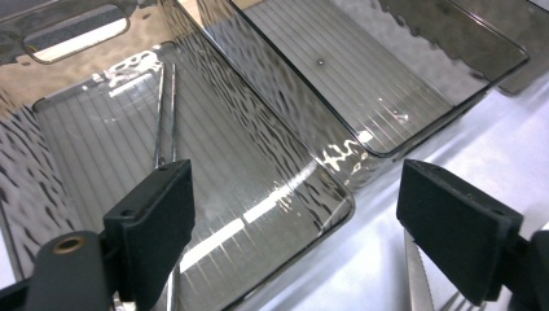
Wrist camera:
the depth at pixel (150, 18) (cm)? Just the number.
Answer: 26.9
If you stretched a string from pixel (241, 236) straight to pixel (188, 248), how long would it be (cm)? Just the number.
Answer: 4.0
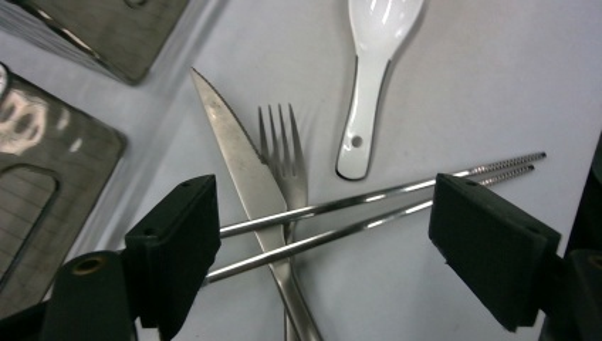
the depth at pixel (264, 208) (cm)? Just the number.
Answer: 16.0
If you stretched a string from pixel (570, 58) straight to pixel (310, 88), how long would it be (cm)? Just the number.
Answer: 14.8
